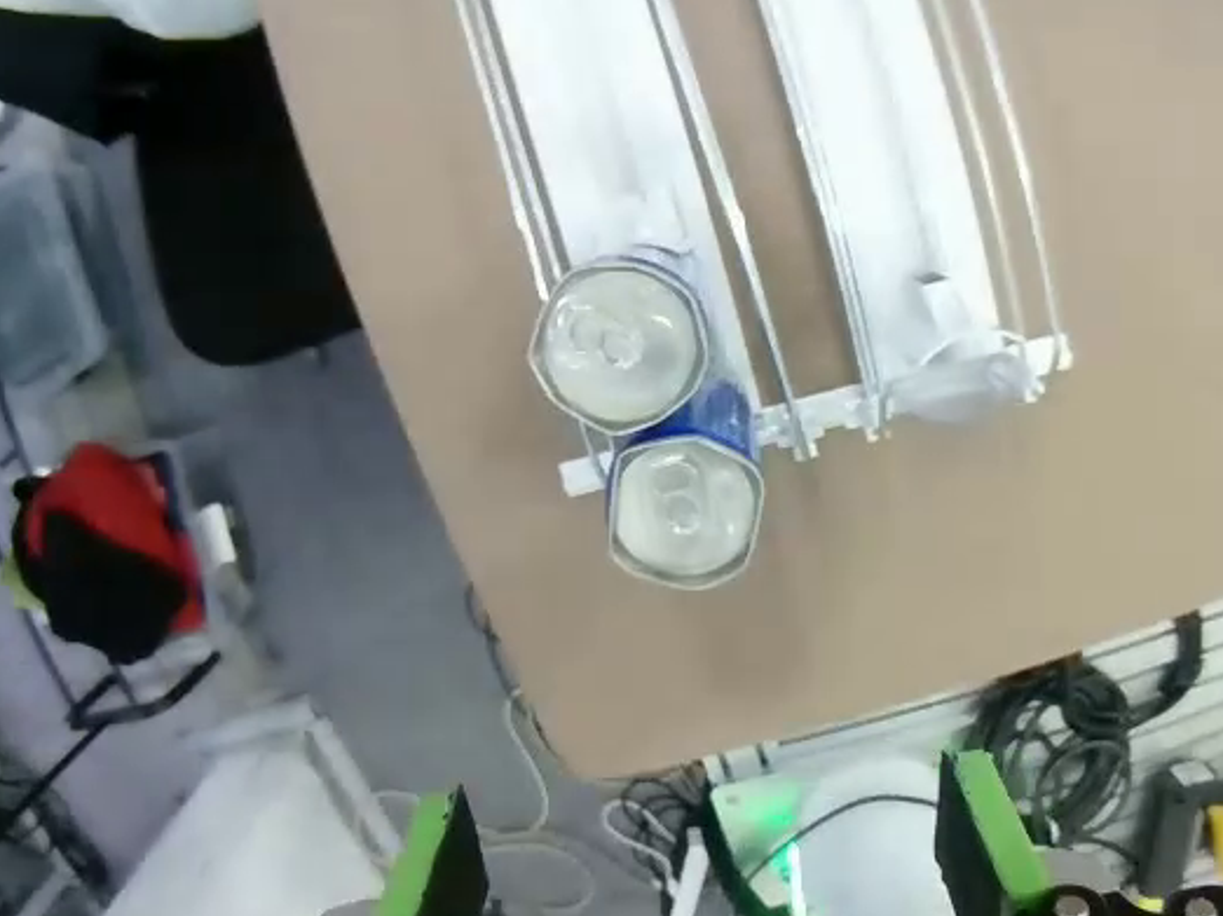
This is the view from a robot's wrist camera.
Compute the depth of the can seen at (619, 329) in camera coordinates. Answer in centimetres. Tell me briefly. Estimated at 24 cm.
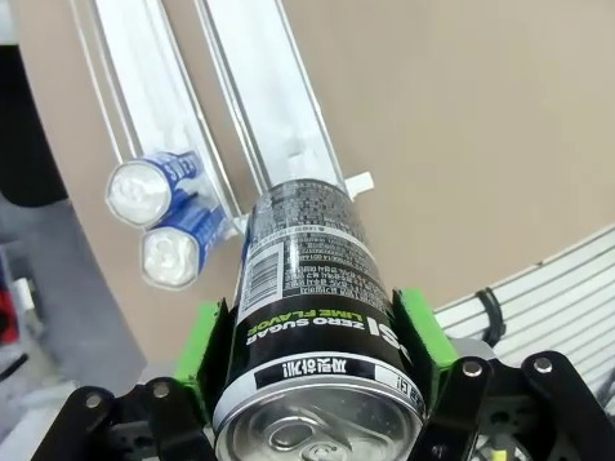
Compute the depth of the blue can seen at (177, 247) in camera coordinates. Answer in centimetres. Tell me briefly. Estimated at 34 cm.
